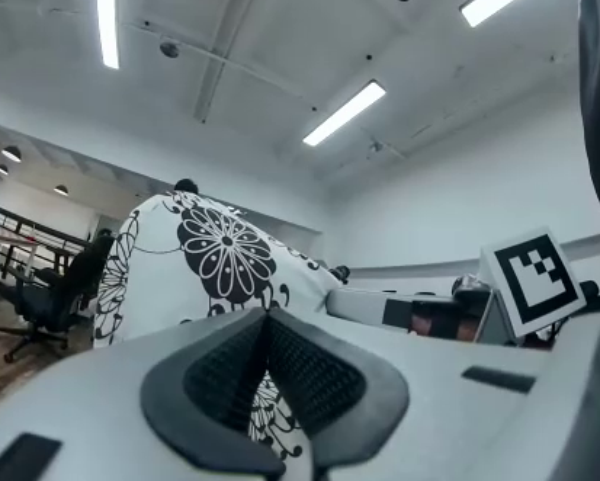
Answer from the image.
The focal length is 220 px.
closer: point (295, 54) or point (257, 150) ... point (295, 54)
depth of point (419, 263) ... 2.81 meters
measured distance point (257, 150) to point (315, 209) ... 1.58 meters
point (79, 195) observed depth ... 4.30 meters
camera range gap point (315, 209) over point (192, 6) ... 2.85 meters
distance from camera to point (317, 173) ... 4.23 meters
